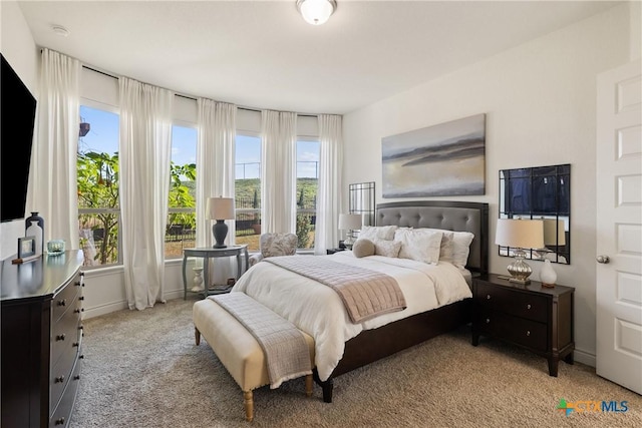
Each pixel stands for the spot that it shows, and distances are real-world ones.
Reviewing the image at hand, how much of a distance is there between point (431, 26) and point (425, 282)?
2.30 meters

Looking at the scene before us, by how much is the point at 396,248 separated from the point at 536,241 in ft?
4.47

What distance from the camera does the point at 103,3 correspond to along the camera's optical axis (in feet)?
8.10

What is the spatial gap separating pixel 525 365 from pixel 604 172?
1677mm

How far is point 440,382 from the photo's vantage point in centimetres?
236

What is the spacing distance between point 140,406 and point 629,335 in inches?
138

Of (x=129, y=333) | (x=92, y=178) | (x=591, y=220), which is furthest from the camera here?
(x=92, y=178)

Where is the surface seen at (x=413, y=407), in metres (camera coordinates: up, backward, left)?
(-1.30, -2.08, -0.63)

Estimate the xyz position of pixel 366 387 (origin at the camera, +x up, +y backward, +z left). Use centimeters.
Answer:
(-130, -230, -34)

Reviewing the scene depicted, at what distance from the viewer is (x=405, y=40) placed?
2986mm

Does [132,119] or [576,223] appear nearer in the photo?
[576,223]

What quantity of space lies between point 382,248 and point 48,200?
3.72m

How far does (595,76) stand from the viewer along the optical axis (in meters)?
2.59

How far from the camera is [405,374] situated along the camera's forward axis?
2480 millimetres

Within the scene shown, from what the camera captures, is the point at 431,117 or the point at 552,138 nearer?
the point at 552,138

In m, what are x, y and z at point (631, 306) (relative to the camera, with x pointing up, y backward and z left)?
(-0.67, -2.24, -2.26)

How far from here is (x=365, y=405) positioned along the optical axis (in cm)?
210

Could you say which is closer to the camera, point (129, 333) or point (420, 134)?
point (129, 333)

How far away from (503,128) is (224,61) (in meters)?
3.11

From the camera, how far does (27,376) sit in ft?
4.41

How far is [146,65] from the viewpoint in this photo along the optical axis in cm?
356

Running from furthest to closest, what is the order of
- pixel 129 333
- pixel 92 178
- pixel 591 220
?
pixel 92 178
pixel 129 333
pixel 591 220

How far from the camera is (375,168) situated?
16.1 ft
